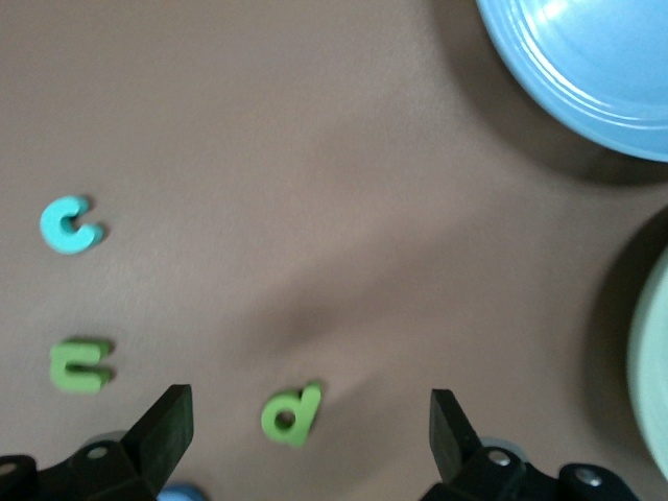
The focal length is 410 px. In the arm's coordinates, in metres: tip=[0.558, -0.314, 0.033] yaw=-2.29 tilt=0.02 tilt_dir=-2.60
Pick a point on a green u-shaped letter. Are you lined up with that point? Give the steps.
Green u-shaped letter: at (62, 367)
Spot straight below the gripper: (315, 371)
Offset right in the picture ~ -0.121 m
Offset up in the picture ~ 0.007 m
Picture right, in the arm's axes = (cos(yaw), sin(yaw)) = (cos(-2.29), sin(-2.29)) = (-0.659, -0.752)
Picture up, in the arm's axes = (-sin(yaw), cos(yaw)) = (0.752, -0.659)
Move = offset right * picture right + offset up * picture up = -0.121 * (-0.659, -0.752) + 0.007 * (0.752, -0.659) = (0.085, 0.086) m
New position = tip + move = (0.558, -0.314) + (0.085, 0.086) = (0.643, -0.228) m
Distance to move = sqrt(0.085**2 + 0.086**2) = 0.121 m
Lined up (within 0.02 m)? 0.121 >= 0.02, so no
